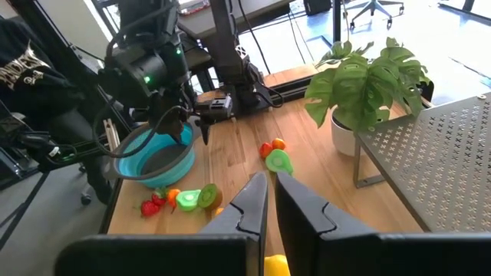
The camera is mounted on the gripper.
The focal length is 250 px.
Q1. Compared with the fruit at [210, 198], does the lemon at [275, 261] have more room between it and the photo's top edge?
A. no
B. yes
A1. B. yes

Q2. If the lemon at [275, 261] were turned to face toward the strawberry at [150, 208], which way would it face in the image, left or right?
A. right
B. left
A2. B. left

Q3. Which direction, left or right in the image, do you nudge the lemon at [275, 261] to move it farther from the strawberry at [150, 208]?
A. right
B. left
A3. A. right

